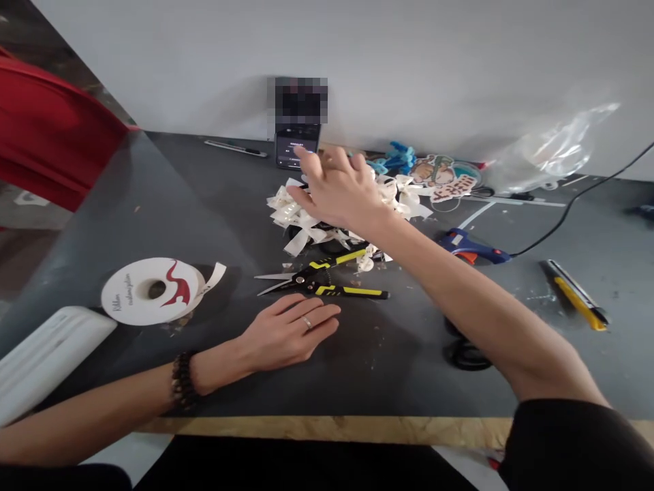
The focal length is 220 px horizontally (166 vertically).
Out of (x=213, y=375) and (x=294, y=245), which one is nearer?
(x=213, y=375)

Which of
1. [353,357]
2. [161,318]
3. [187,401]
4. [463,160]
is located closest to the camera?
[187,401]

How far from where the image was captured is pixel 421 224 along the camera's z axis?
0.418 metres

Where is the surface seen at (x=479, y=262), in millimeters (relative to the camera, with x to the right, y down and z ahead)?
(261, 40, 393)

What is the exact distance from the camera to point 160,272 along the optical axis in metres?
0.277

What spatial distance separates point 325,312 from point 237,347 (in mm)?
120

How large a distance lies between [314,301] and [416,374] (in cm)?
20.6

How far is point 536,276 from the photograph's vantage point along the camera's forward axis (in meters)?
0.409

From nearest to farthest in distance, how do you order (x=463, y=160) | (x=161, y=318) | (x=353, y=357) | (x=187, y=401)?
(x=187, y=401), (x=161, y=318), (x=353, y=357), (x=463, y=160)

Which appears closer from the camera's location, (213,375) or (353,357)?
(213,375)

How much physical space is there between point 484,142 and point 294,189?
1.233ft

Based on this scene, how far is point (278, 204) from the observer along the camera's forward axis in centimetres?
35.0

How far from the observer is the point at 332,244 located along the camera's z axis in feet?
1.194

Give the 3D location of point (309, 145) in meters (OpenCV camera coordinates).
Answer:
(-0.033, -0.232, 0.382)

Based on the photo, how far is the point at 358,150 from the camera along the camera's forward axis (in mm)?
465

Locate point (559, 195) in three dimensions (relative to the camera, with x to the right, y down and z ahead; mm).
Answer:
(498, -142, 510)

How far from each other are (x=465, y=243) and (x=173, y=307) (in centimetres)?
46.6

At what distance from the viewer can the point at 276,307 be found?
0.251m

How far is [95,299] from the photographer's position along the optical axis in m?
0.263

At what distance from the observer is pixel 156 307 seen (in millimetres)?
260

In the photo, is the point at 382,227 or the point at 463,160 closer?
the point at 382,227

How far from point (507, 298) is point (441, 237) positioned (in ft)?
0.670

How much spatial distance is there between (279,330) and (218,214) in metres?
0.277
